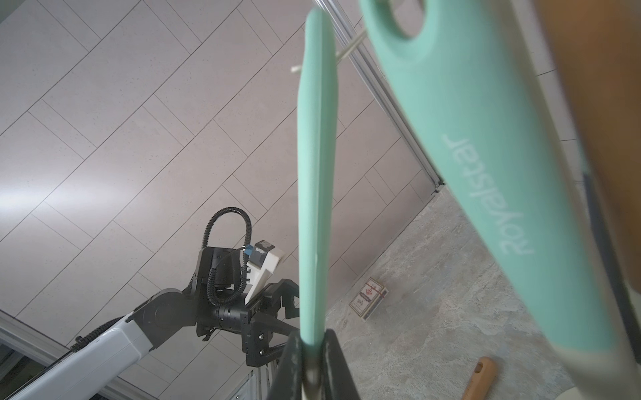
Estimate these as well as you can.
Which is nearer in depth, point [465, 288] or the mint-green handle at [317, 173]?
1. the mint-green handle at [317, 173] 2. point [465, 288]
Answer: 1.
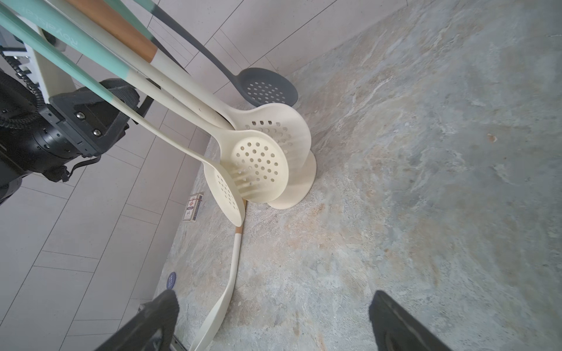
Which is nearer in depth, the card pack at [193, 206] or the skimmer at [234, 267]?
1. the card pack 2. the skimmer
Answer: 2.
